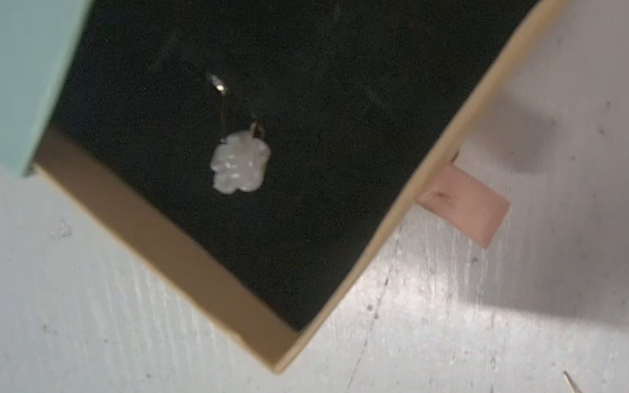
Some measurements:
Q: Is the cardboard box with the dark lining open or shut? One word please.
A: Open
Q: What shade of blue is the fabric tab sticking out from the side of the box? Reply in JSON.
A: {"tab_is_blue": false, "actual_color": "pink"}
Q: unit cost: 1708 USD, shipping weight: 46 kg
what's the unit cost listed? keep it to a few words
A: 1708 USD
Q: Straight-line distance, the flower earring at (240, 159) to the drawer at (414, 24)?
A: 48 millimeters
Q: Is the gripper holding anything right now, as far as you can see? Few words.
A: Nothing visible, no gripper in view
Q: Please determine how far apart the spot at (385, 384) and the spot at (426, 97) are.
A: 72 millimeters
